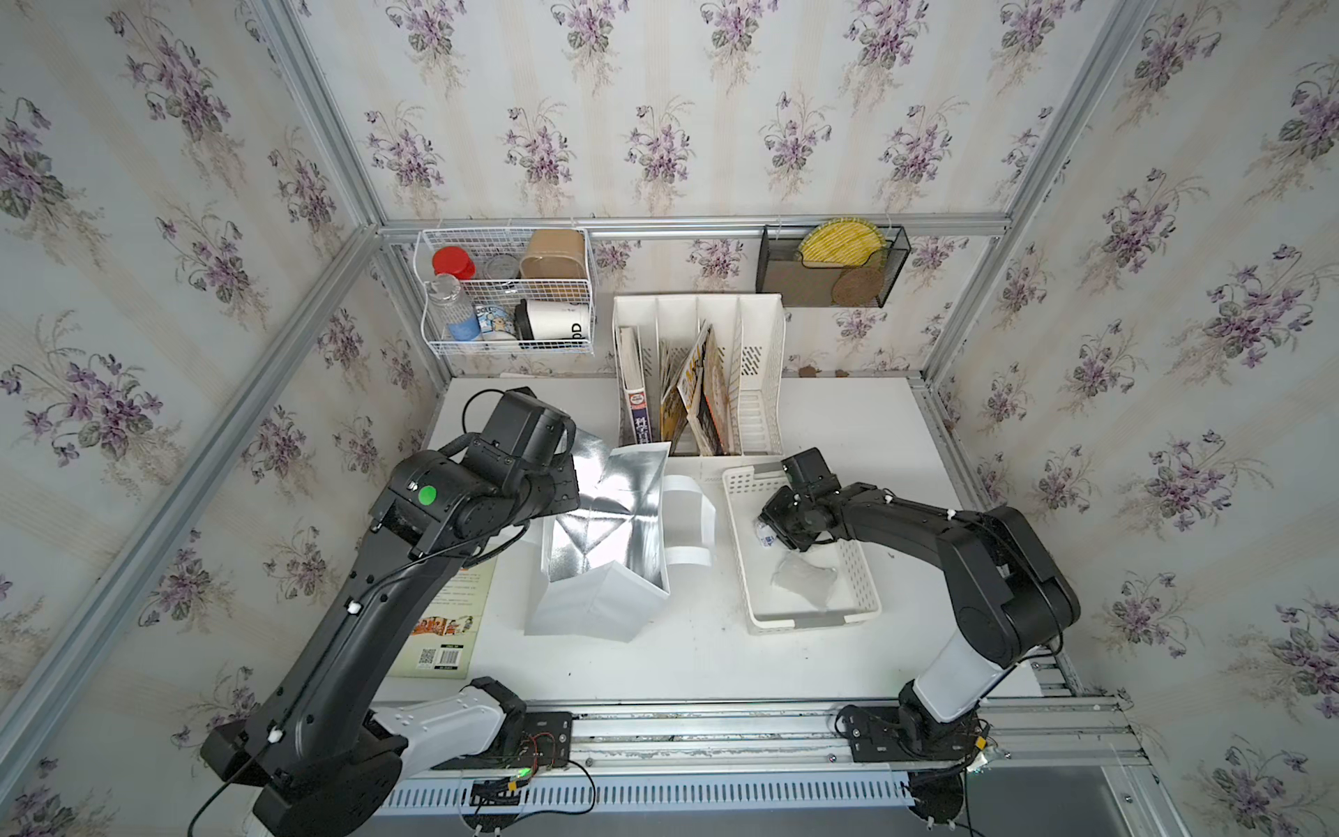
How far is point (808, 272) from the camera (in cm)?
94.9
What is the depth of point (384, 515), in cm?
39.3
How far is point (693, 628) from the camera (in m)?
0.856
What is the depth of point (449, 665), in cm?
81.5
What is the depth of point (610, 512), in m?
0.953
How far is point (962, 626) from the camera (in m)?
0.510
